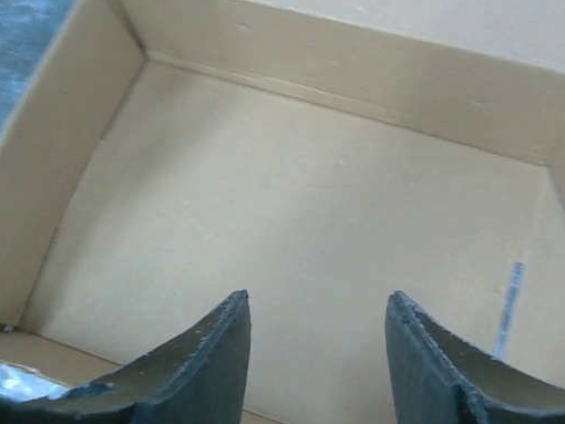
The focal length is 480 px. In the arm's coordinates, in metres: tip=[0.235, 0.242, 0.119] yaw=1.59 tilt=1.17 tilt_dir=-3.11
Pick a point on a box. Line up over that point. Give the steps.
Box: at (296, 155)
Spot straight below the gripper: (329, 334)
Offset right in the picture: about -0.018 m
Offset up in the picture: about 0.103 m
Picture right, in the arm's axes = (cos(yaw), sin(yaw)) = (cos(1.59), sin(1.59)) = (-0.019, 1.000)
Picture up, in the arm's axes = (-sin(yaw), cos(yaw)) = (-1.000, -0.019)
Move = offset right * picture right + offset up * picture up = -0.018 * (-0.019, 1.000) + 0.103 * (-1.000, -0.019) = (-0.103, -0.020) m
New position = tip + move = (0.235, 0.242) + (-0.103, -0.020) = (0.132, 0.222) m
Distance to move = sqrt((-0.103)^2 + (-0.020)^2) = 0.105 m
Lined up already (within 0.02 m)? 0.105 >= 0.02, so no
